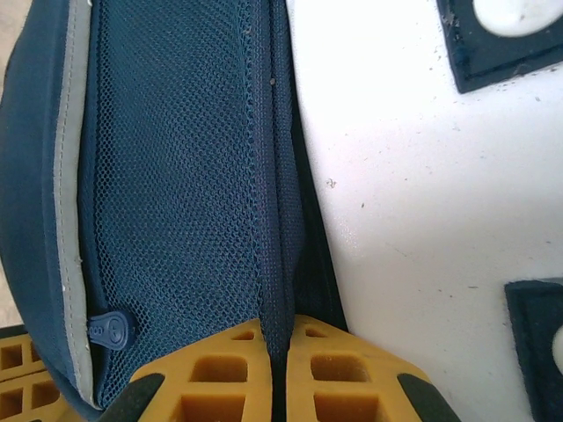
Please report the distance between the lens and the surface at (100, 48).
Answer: roughly 0.131 meters
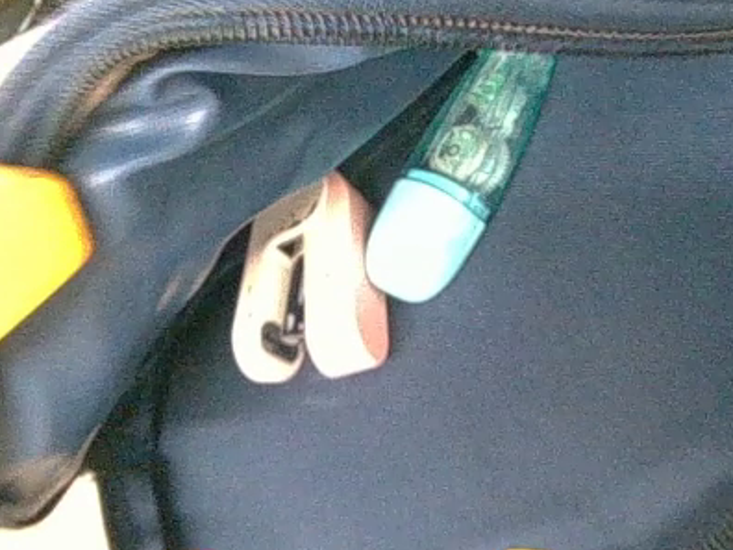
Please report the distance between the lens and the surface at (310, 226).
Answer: roughly 0.219 meters
